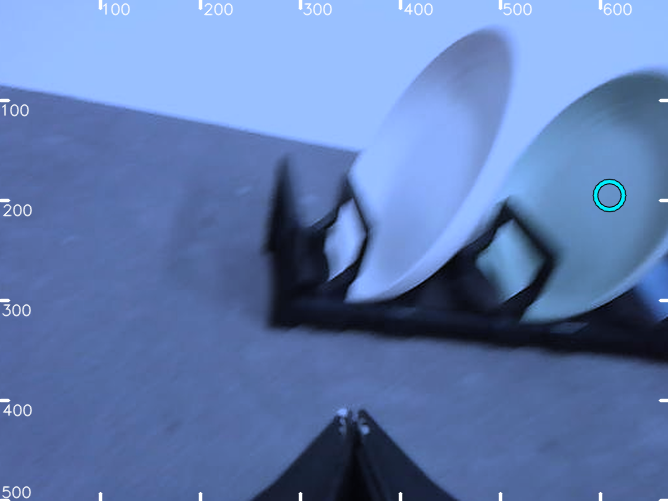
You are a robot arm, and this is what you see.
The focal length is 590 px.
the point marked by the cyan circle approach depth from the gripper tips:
34.2 centimetres.
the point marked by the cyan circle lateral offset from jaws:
Right 19.7 centimetres.
